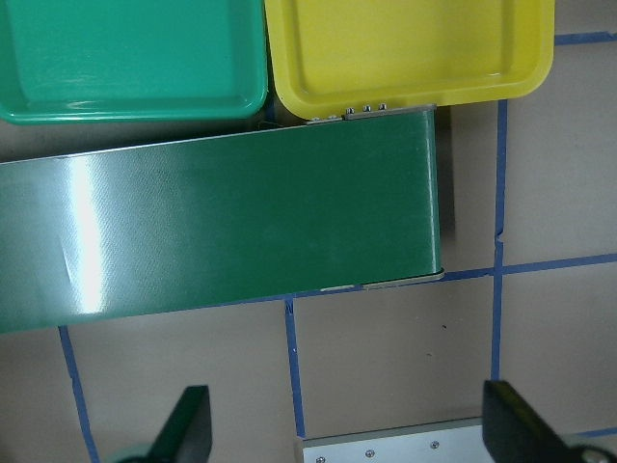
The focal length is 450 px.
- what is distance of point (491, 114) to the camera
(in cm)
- 45.7 centimeters
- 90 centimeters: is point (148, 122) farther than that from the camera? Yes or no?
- no
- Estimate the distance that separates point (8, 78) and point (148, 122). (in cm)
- 12.7 centimeters
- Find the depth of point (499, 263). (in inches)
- 19.7 inches
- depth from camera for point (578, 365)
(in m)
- 0.543 meters
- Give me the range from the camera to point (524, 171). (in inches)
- 18.7 inches
